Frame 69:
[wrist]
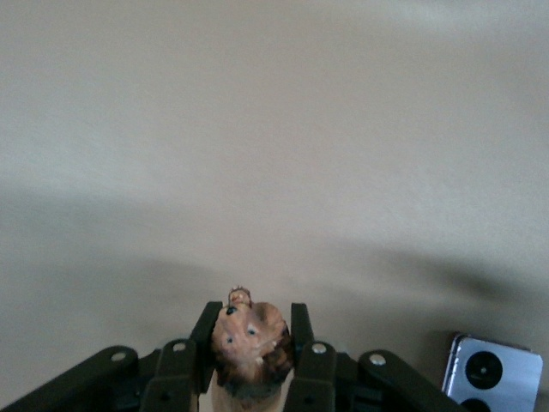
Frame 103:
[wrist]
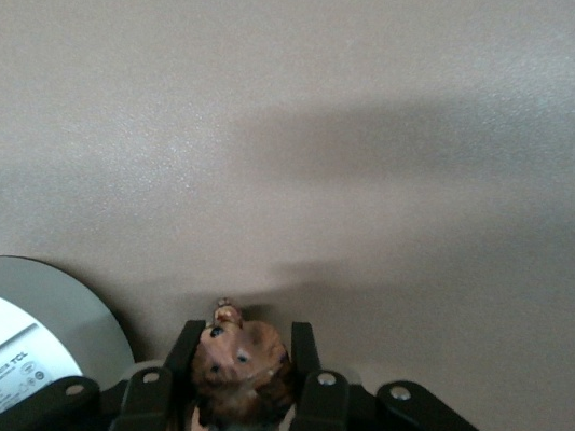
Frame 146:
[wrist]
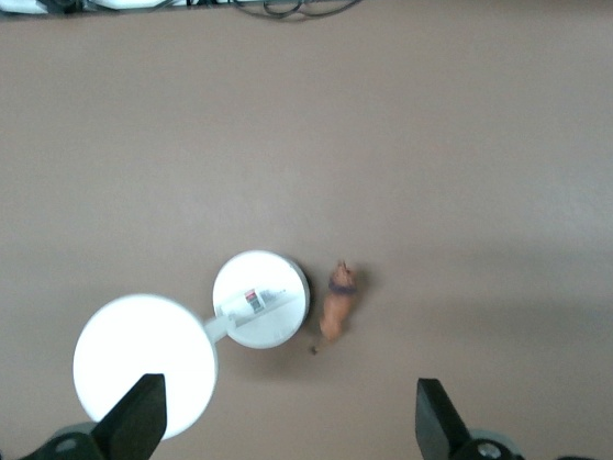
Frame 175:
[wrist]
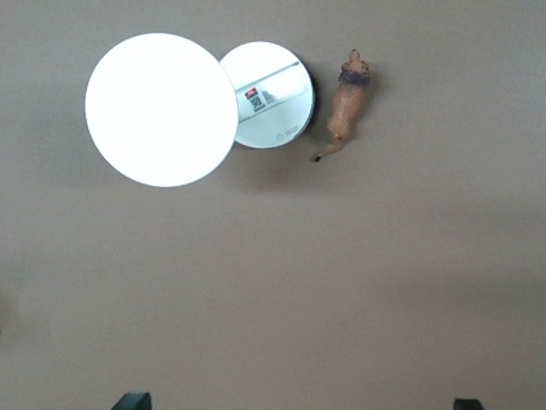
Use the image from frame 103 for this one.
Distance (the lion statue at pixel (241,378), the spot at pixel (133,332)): 83 millimeters
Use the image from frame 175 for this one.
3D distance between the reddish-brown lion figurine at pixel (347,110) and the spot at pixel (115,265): 355 millimeters
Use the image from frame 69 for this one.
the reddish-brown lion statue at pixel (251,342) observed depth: 120 millimeters
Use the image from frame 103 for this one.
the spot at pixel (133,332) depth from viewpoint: 184 millimeters
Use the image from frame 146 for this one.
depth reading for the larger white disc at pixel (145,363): 342 millimeters
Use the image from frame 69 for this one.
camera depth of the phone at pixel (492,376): 271 millimeters
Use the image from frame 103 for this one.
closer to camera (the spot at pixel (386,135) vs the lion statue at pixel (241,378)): The lion statue at pixel (241,378)
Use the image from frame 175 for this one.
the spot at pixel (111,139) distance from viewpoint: 417 millimeters
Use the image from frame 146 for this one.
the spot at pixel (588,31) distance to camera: 499 millimeters
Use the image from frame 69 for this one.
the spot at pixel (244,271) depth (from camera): 275 millimeters
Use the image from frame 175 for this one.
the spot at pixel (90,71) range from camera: 647 millimeters
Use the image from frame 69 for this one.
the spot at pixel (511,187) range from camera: 289 millimeters
